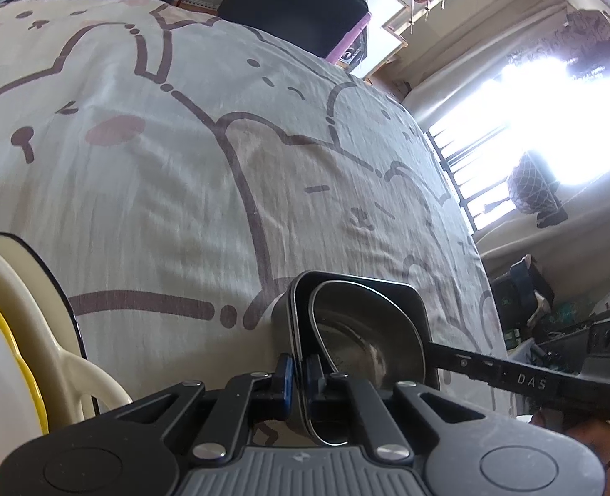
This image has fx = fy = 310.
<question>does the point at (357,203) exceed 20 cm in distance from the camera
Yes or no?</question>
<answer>yes</answer>
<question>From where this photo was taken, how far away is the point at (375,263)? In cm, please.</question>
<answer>31.1 cm</answer>
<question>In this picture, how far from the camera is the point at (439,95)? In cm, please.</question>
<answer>230.2 cm</answer>
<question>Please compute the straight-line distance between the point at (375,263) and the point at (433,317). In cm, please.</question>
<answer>10.5 cm</answer>
